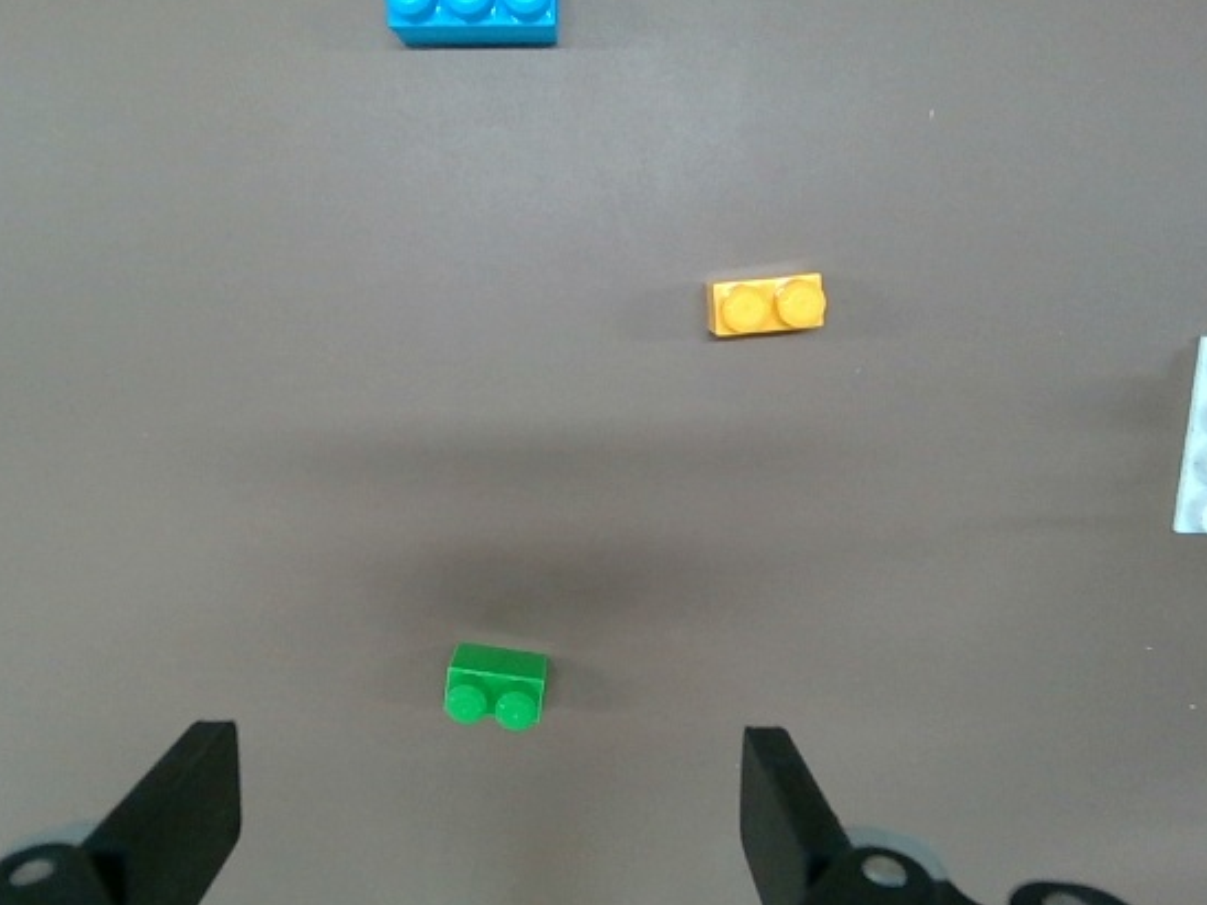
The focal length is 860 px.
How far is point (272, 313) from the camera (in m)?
0.541
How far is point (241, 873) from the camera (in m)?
0.626
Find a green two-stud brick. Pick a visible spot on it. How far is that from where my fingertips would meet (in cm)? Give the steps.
Where the fingertips would meet: pixel (495, 744), depth ~ 16.4 cm
Green two-stud brick: pixel (498, 688), depth ~ 55.1 cm
Forward = object depth - fingertip depth = 55.1 - 16.4 = 38.7 cm
Right of the fingertips ~ -2.2 cm
Down from the fingertips ~ 11.0 cm
Total distance = sqrt(forward**2 + right**2 + down**2) = sqrt(38.7**2 + (-2.2)**2 + 11.0**2) = 40.3 cm
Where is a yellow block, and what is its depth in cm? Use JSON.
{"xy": [765, 304], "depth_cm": 48.4}
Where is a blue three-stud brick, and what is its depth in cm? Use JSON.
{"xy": [472, 1], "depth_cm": 45.4}
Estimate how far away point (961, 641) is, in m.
0.568
